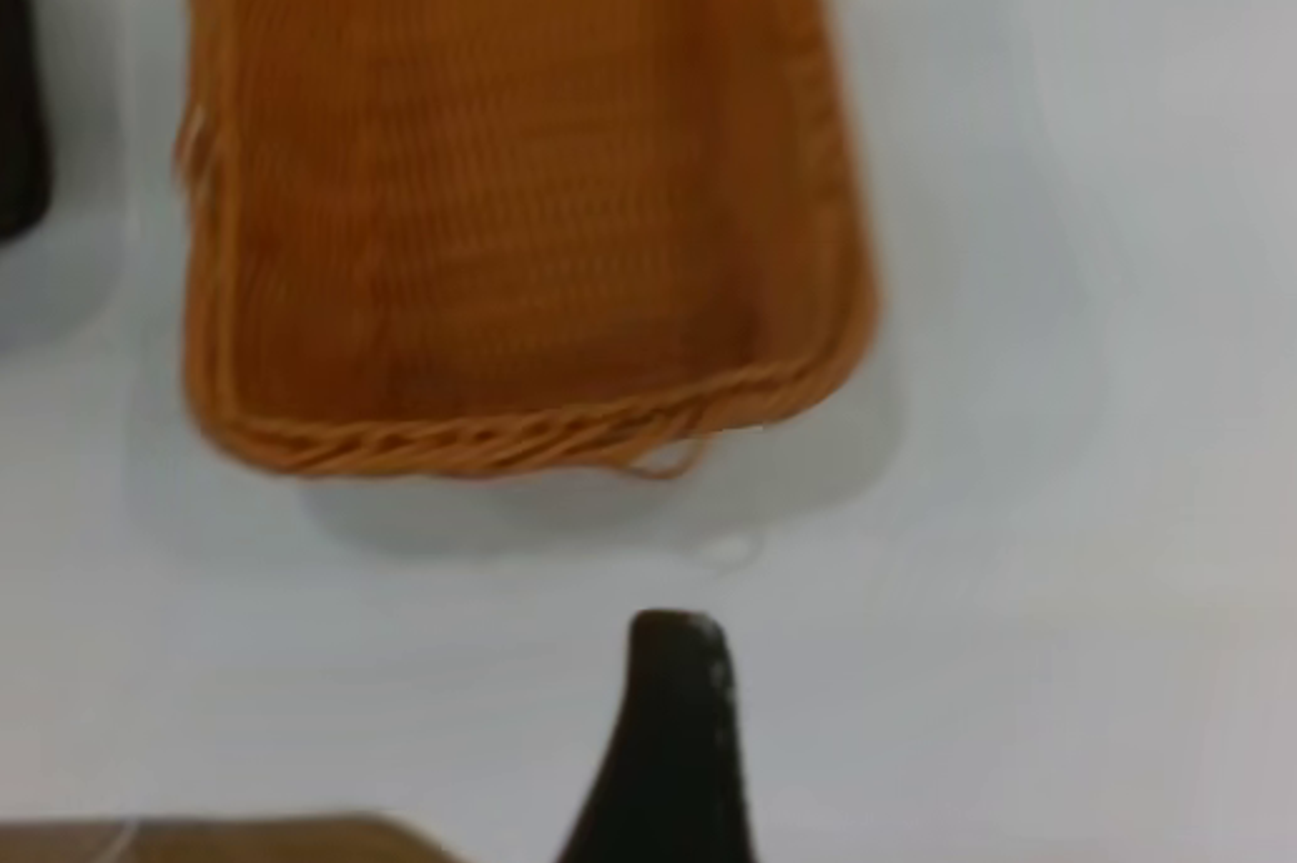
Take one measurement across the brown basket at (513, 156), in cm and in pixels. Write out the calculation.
Real span ≈ 20.0 cm
Edge pixels: (191, 80), (836, 80)
Apparent span = 836 - 191 = 645 px
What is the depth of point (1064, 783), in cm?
42.8
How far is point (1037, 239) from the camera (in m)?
0.487
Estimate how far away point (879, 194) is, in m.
0.504
